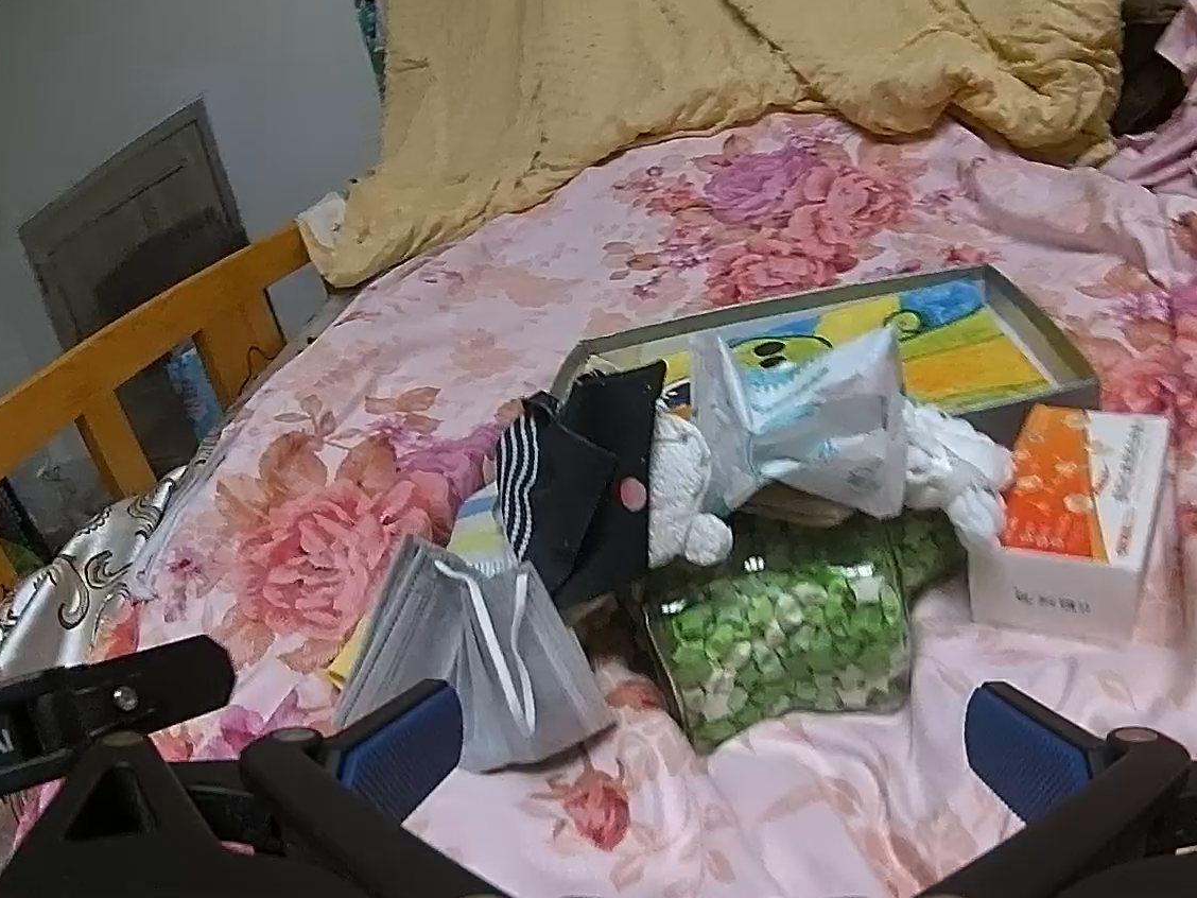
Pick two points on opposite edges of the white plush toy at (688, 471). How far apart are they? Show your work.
Actual span ≈ 5.2 cm
Opposite edges: (687, 421), (691, 562)
Span in pixels = sqrt((691 - 687)^2 + (562 - 421)^2) = 141 px
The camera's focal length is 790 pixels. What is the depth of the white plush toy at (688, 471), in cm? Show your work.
Distance from the camera = focal length * actual span / span in pixels = 790 * 5.2 / 141 = 29.1 cm
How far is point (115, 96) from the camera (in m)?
1.33
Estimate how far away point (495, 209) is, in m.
0.92
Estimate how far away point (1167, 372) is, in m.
0.42
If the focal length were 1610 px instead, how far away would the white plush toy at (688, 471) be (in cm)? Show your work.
Distance from the camera = focal length * actual span / span in pixels = 1610 * 5.2 / 141 = 59.4 cm
